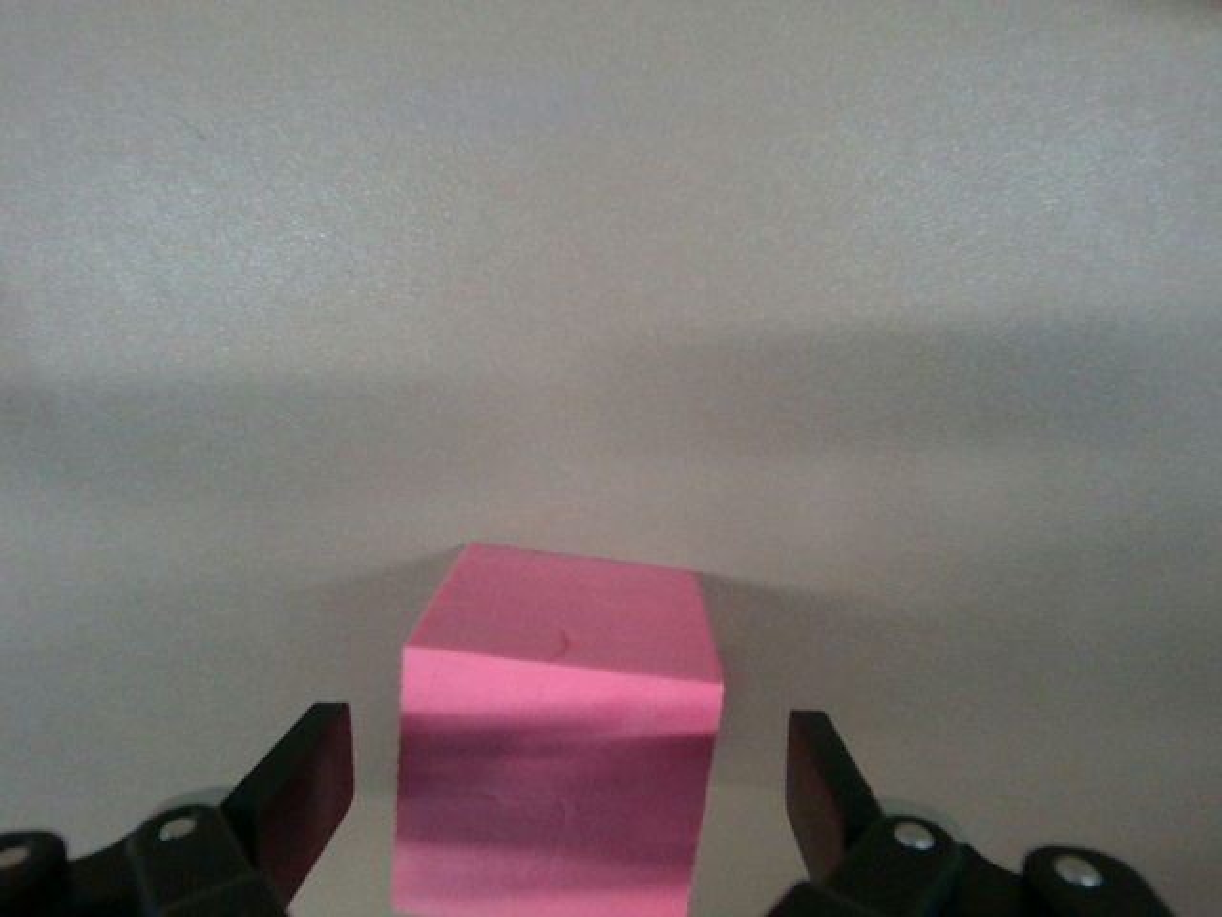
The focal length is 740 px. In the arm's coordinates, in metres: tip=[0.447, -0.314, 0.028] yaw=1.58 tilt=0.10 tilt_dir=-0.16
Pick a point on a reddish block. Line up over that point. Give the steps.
Reddish block: pixel (562, 698)
Going straight down, the gripper lands at: (570, 746)
Gap right in the image ≈ 0.001 m
Gap up in the image ≈ 0.026 m
Image right, in the arm's axes = (cos(yaw), sin(yaw)) = (cos(1.58), sin(1.58)) = (-0.009, 1.000)
Image up, in the arm's axes = (-sin(yaw), cos(yaw)) = (-1.000, -0.009)
Move = gap right × image right + gap up × image up = 0.001 × (-0.009, 1.000) + 0.026 × (-1.000, -0.009) = (-0.026, 0.001) m
Goal = tip + move = (0.447, -0.314) + (-0.026, 0.001) = (0.421, -0.313) m
Length of the move = √((-0.026)² + 0.001²) = 0.026 m
Already lined up (within 0.02 m)? 0.026 ≥ 0.02, so no
